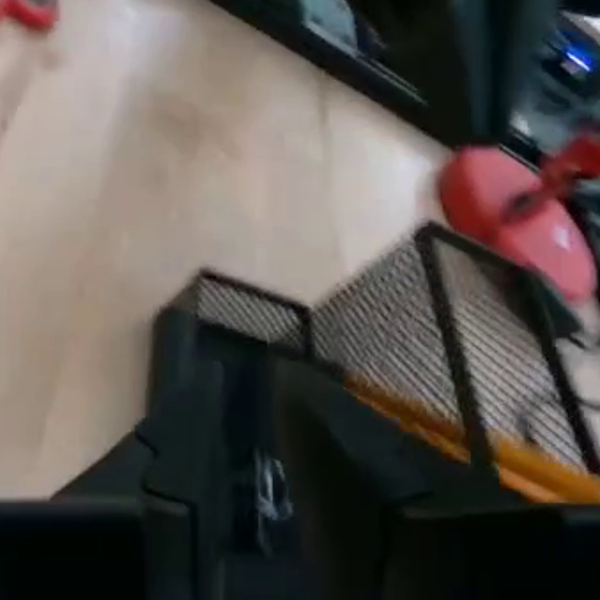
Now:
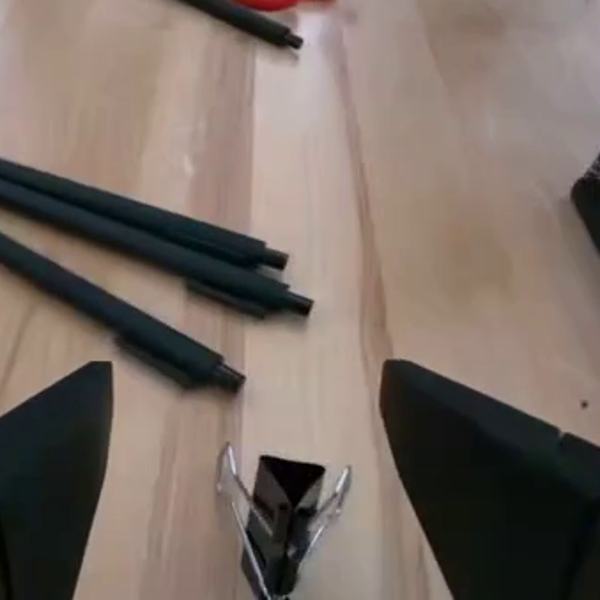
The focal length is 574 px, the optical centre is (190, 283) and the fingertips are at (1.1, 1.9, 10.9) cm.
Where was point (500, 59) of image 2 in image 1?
[177, 177]
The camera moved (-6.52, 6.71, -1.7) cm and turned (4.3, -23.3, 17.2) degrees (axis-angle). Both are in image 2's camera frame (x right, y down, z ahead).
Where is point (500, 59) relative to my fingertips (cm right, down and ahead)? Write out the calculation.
In image 1: (177, 177)
Lens distortion: small
Without the rotation = (177, 177) rotated by (-4.3, 23.3, -17.2) degrees = (390, 188)
Disparity in y = 188 − 59 = 129 px
Pixels from centre = 188 − 283 = -95 px
Depth = (focal length × move down − pixels from centre × move ahead) ÷ disparity = (574 × 6.71 − (-95) × (-1.7)) ÷ 129 = (3851.54 − 161.5) ÷ 129 = 3690.04 ÷ 129 = 28.6 cm
Right of the camera ≈ 15.6 cm
Down from the camera ≈ -11.3 cm
From the fingertips = (right, down, depth) − fingertips = (15.6, -11.3, 28.6) − (1.1, 1.9, 10.9) = (14.5, -13.2, 17.7) cm
Would the fingertips close on that exact spot? no
